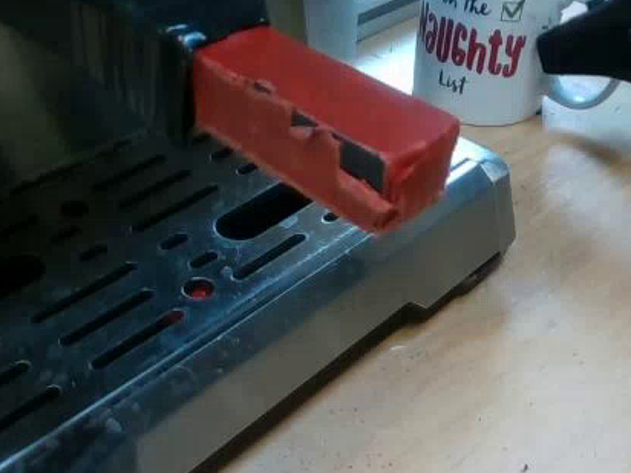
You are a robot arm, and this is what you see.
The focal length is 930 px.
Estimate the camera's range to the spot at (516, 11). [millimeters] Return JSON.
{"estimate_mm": 496}
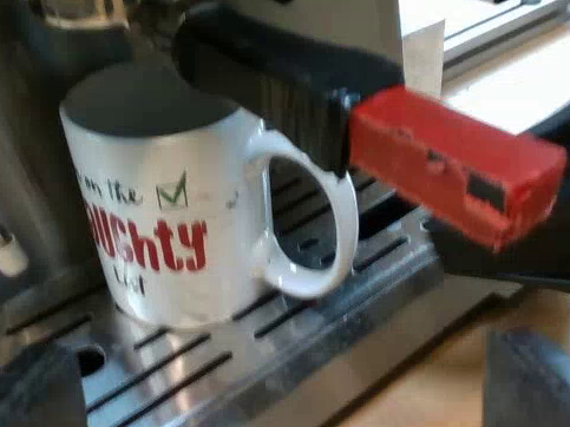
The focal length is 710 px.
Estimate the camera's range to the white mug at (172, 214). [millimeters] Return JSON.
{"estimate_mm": 273}
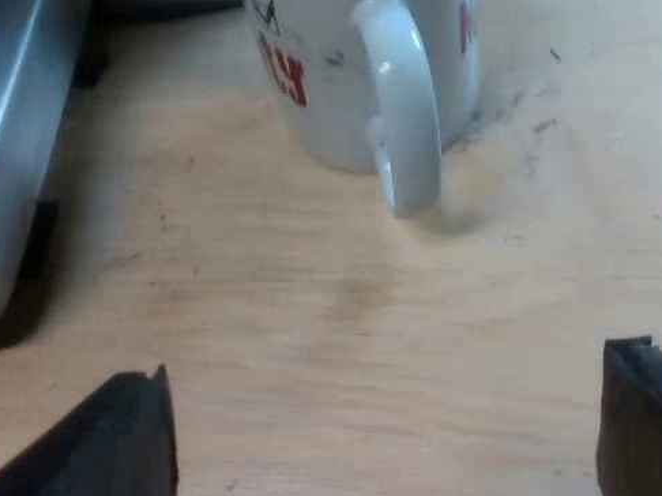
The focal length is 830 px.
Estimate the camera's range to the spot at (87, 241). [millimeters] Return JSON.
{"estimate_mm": 322}
